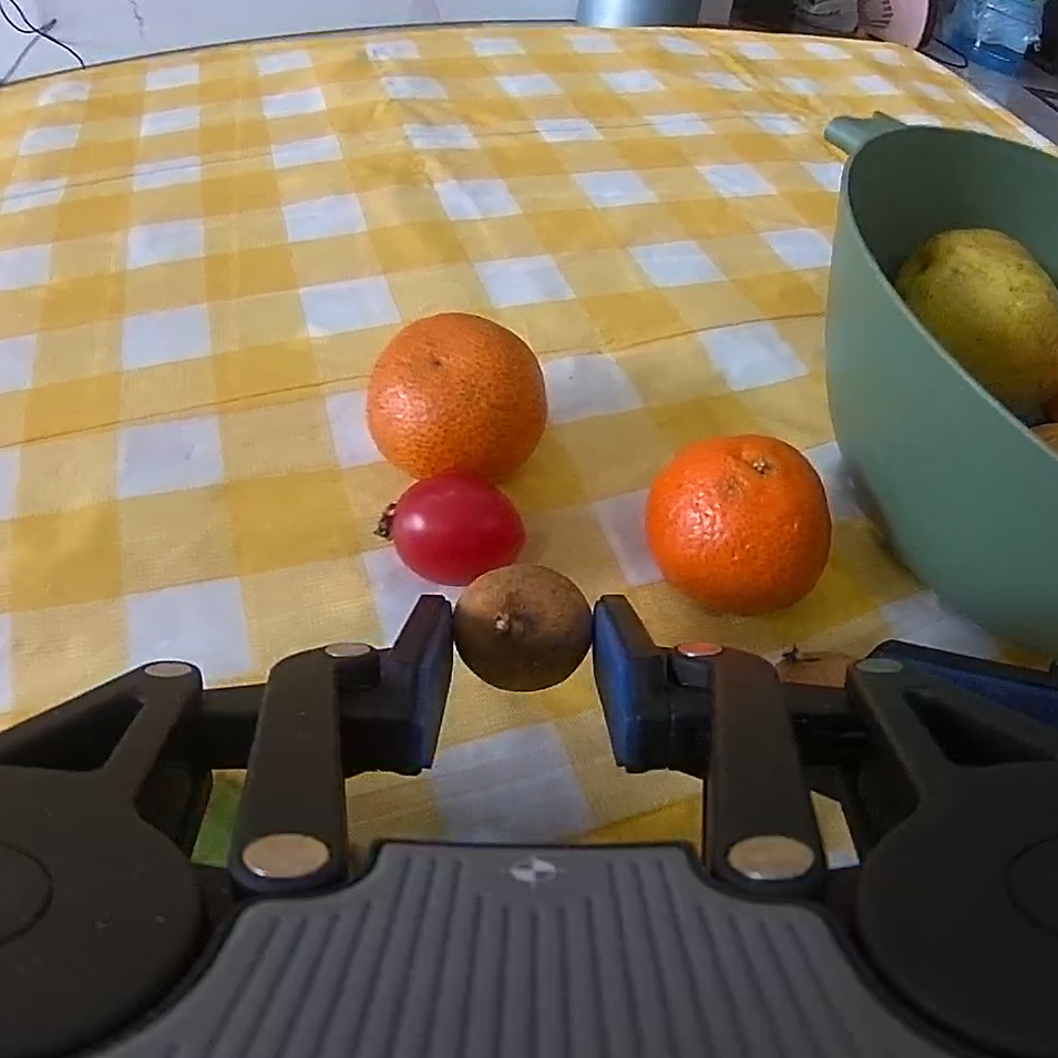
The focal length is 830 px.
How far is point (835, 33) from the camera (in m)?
1.93
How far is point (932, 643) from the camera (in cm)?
20.2
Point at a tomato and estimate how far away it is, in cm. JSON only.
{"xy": [456, 527], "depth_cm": 19.0}
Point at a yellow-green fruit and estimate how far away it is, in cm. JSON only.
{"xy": [979, 291], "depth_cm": 23.2}
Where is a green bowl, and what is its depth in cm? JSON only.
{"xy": [985, 512], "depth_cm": 16.4}
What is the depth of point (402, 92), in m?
0.40
